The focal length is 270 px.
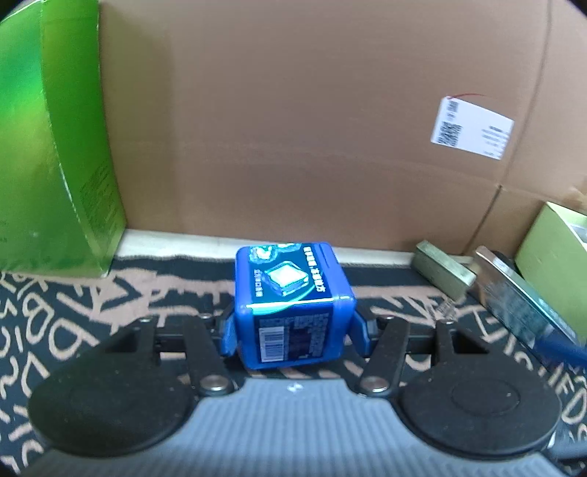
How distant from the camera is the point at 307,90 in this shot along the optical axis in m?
0.162

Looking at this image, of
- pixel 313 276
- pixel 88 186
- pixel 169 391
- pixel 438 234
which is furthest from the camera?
pixel 438 234

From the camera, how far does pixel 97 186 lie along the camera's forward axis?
0.542 ft

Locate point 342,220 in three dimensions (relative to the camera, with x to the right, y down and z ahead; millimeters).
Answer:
(41, -16, 233)

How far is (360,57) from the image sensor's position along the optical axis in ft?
0.477

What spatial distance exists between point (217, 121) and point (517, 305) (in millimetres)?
290

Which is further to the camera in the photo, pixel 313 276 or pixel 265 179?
pixel 265 179

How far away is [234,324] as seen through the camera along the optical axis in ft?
0.370

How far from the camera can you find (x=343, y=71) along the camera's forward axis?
0.501 ft

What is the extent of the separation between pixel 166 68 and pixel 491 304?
0.328m

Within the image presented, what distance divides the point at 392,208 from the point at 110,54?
26.1 cm

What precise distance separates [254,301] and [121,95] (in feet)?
0.582

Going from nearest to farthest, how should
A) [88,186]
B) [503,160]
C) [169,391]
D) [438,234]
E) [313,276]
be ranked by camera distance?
[169,391]
[313,276]
[88,186]
[503,160]
[438,234]

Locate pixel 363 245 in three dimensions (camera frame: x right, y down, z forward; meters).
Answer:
(0.065, 0.006, 0.252)

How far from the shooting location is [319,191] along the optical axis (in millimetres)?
214

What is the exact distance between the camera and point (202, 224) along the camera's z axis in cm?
23.3

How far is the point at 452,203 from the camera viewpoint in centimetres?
22.2

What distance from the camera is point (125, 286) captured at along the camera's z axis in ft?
0.590

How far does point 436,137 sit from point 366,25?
0.099m

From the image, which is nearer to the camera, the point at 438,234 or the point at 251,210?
the point at 251,210

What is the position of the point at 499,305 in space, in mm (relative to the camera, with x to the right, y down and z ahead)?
(188, 61, 194)

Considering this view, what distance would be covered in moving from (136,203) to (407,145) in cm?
23.4
